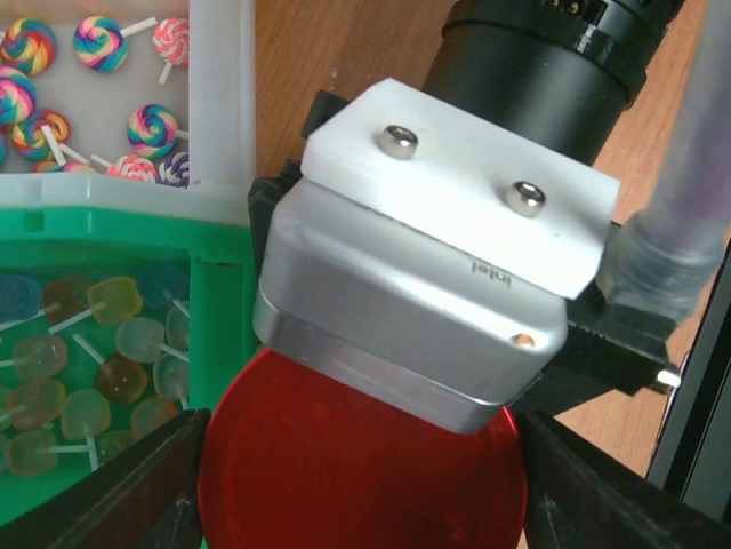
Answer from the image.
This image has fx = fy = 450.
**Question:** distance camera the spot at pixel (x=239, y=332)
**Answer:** approximately 17.8 centimetres

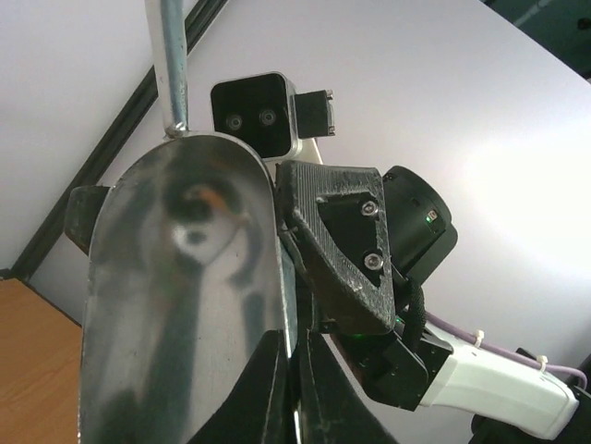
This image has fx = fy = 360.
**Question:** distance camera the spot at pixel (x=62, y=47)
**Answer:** approximately 49.4 centimetres

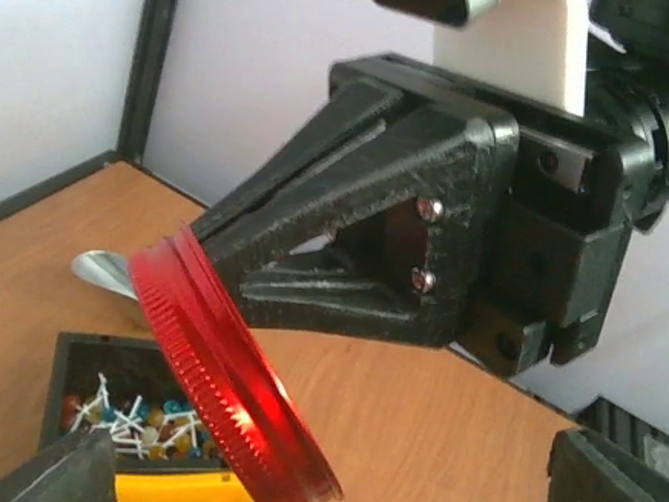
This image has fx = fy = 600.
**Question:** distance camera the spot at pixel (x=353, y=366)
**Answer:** approximately 66.5 centimetres

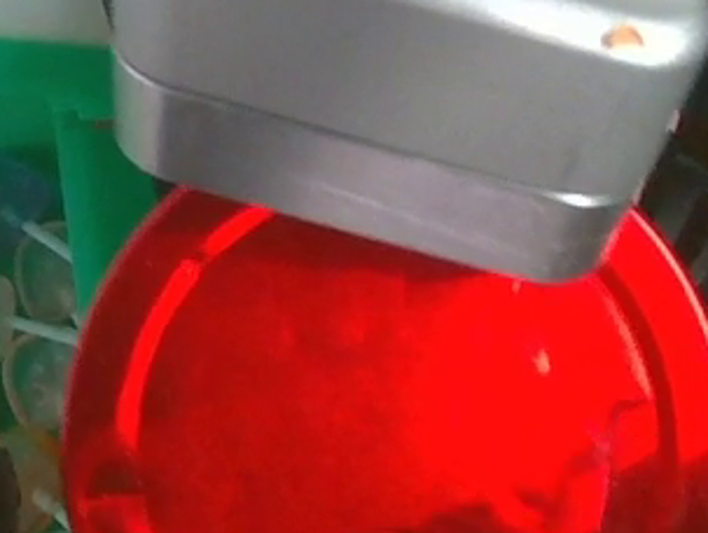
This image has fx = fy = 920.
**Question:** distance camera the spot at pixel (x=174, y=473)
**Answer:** approximately 9.0 centimetres

